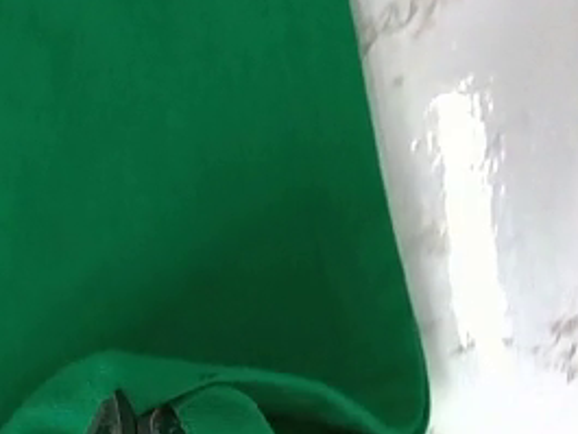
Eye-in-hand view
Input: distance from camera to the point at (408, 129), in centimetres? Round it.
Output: about 22 cm
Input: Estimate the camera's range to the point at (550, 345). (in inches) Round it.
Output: about 9 in
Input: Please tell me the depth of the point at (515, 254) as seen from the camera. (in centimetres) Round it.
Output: about 23 cm
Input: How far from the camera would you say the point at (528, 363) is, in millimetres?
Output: about 235 mm
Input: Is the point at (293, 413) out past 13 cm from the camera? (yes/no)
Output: yes
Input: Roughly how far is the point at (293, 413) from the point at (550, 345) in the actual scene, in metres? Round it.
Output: about 0.07 m
